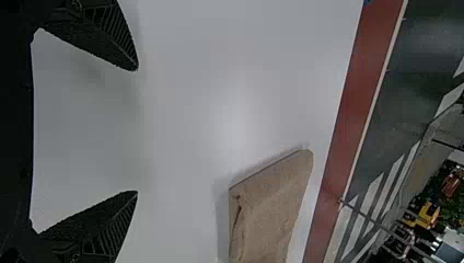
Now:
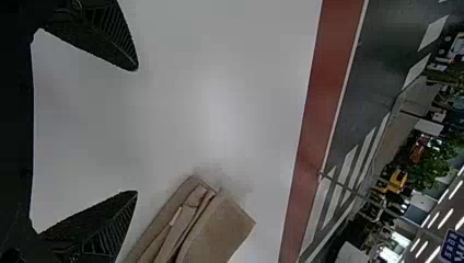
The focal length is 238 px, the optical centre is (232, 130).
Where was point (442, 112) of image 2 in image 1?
out of view
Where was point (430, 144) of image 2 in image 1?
out of view
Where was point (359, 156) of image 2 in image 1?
[384, 185]
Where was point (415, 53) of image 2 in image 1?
[450, 78]
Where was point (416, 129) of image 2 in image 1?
[450, 160]
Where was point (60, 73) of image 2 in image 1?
[76, 118]
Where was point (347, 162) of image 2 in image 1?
[371, 191]
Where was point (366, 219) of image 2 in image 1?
[390, 255]
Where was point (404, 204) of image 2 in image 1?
[435, 241]
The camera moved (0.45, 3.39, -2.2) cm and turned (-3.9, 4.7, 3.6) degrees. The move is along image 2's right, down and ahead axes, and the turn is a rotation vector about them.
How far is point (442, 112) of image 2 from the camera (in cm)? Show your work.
In image 1: out of view, so can't triangulate
Depth ≈ 739.7 cm
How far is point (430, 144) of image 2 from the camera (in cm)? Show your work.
In image 1: out of view, so can't triangulate
Depth ≈ 805.4 cm
